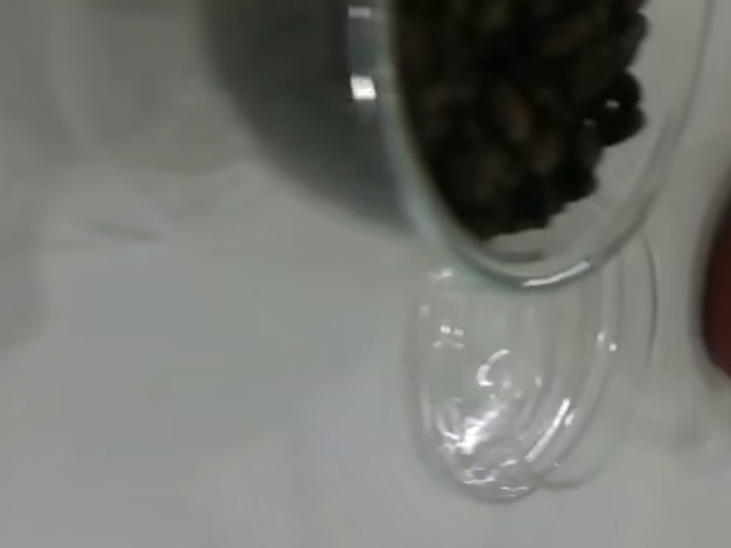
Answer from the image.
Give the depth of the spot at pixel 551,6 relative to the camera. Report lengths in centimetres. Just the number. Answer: 18.2
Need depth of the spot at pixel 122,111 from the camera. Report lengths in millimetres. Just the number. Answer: 208
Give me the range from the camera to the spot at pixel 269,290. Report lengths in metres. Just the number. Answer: 0.242
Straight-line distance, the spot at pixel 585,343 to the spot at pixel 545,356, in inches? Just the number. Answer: 0.8
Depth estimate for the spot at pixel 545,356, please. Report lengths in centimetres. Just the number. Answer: 32.6
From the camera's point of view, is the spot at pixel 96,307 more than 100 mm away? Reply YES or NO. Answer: YES
